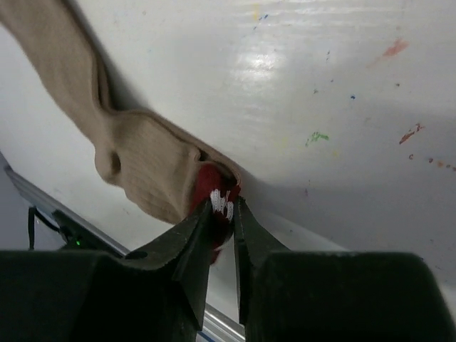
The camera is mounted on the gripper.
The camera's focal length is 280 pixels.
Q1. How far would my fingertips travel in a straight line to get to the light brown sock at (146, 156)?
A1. ~6.4 cm

